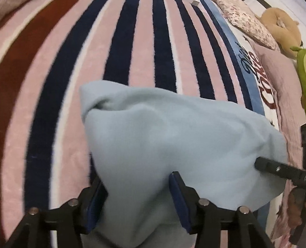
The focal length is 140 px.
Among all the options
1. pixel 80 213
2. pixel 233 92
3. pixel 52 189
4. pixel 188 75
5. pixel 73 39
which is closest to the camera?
pixel 80 213

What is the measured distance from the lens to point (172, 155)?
0.405ft

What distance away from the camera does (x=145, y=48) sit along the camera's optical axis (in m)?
0.203

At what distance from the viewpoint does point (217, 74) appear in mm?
250

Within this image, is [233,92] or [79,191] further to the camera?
[233,92]

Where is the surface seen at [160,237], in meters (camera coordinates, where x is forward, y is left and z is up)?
(0.106, -0.010, -0.108)

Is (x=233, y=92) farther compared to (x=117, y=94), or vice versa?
(x=233, y=92)

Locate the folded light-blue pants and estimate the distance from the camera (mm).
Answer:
[177, 144], 131 mm

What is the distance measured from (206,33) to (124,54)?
9.85 inches

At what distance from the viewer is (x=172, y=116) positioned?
0.472 feet

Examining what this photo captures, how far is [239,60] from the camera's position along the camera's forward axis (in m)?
0.318

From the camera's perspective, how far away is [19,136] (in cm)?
10.1

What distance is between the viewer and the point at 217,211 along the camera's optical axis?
6.4 centimetres

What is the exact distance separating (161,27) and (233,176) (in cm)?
28.0

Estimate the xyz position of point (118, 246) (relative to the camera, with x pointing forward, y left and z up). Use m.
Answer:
(0.090, 0.028, -0.107)

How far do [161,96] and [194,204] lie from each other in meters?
0.104

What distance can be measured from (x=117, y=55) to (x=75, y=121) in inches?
4.21

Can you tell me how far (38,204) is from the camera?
0.292ft
